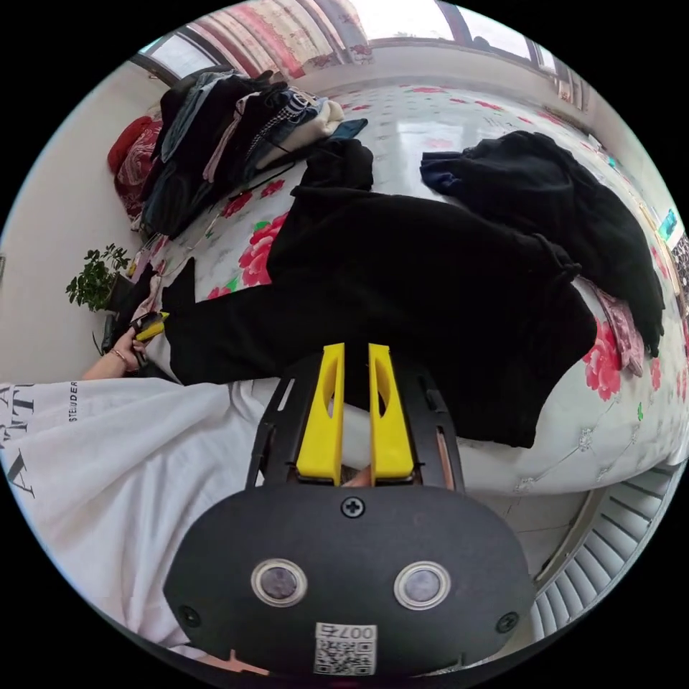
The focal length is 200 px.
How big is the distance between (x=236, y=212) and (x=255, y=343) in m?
0.513

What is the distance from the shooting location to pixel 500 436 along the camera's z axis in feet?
0.642

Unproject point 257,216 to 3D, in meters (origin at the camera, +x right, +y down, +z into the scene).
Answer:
(-0.248, -0.373, 0.456)

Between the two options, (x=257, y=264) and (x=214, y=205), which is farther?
(x=214, y=205)

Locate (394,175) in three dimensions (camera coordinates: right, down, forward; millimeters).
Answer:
(109, -390, 340)

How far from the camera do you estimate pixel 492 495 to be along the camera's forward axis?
0.188m

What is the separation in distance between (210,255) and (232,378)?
42.5 cm

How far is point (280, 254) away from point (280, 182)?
1.336 feet

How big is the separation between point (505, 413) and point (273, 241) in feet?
1.736

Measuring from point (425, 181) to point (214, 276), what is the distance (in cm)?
56.3

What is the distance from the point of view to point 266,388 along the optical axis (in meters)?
0.321

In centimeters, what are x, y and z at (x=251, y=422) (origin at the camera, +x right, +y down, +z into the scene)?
(-16.3, 12.5, 31.2)

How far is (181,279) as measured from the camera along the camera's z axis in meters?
0.518

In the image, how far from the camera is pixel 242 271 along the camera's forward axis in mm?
413

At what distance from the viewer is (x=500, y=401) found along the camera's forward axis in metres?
0.195

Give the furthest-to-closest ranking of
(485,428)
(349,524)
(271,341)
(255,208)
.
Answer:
1. (255,208)
2. (271,341)
3. (485,428)
4. (349,524)

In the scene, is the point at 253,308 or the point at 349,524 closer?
the point at 349,524

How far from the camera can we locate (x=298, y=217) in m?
0.362

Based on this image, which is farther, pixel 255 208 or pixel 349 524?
pixel 255 208

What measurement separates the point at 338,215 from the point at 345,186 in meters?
0.196

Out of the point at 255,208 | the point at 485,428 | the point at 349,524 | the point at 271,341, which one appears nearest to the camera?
the point at 349,524

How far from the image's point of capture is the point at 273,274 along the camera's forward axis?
0.312m

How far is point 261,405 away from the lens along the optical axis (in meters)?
0.317
